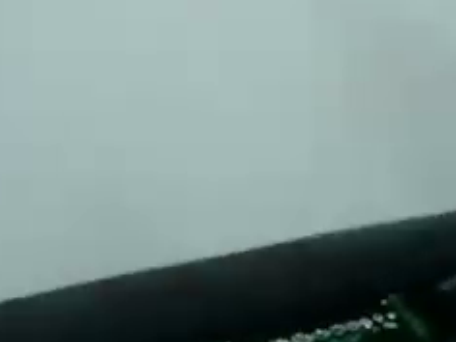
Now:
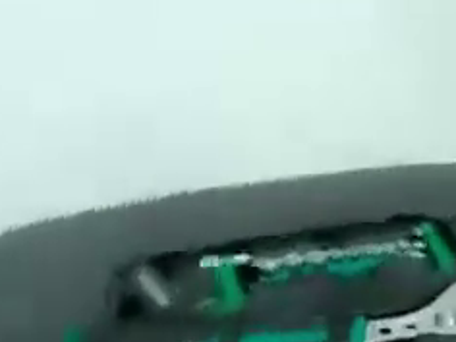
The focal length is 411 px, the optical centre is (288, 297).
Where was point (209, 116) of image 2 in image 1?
[151, 197]
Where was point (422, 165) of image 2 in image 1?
[358, 229]
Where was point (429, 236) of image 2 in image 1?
[397, 306]
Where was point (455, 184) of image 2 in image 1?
[401, 248]
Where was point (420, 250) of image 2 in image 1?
[393, 320]
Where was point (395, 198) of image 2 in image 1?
[350, 269]
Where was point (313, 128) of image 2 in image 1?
[254, 203]
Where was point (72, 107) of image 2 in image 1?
[11, 188]
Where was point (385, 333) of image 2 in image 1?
out of view
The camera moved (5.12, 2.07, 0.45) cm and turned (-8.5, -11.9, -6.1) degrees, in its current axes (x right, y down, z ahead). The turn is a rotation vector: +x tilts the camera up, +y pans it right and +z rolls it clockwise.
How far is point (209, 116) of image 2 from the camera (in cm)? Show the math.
Same point in image 1: (151, 197)
Lens distortion: too large to triangulate
Depth by eye ≈ 51.8 cm
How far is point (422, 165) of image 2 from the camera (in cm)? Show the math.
Same point in image 1: (358, 229)
Lens distortion: too large to triangulate
Depth by eye ≈ 56.6 cm
